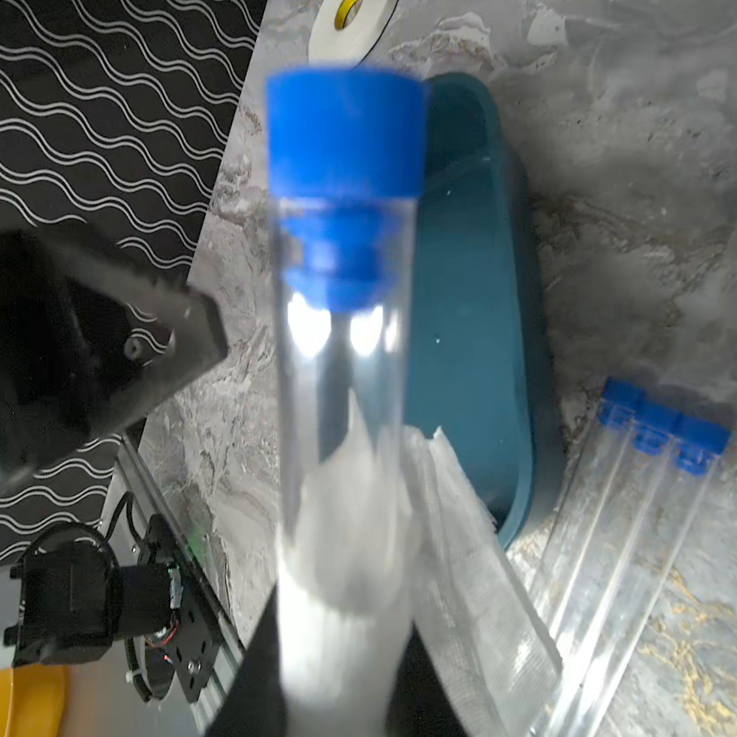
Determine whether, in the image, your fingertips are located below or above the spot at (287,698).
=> above
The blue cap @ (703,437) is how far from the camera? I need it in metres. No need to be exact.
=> 0.17 metres
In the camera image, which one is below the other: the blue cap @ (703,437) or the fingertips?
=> the fingertips
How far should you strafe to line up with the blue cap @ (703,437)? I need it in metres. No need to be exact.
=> right: 0.14 metres
